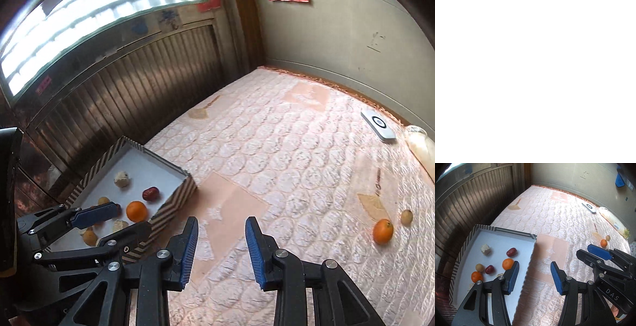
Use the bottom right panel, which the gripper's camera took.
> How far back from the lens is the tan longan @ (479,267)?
Approx. 16.0cm
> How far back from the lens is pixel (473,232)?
Approx. 20.6cm
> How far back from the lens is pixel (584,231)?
Approx. 25.4cm
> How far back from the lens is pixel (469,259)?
Approx. 18.6cm
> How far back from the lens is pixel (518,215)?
Approx. 27.8cm
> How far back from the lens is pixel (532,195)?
Approx. 36.8cm
